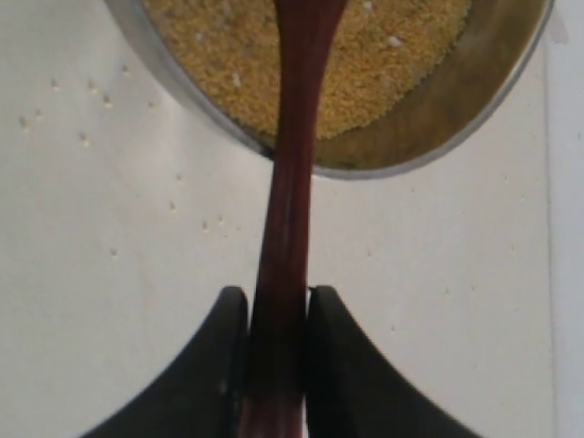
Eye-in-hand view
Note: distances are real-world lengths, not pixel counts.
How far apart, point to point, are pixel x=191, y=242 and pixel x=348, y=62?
8.2 centimeters
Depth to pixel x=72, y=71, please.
14.7 centimeters
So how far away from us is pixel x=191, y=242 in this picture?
18.5 centimeters
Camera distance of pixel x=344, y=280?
23.2 centimeters
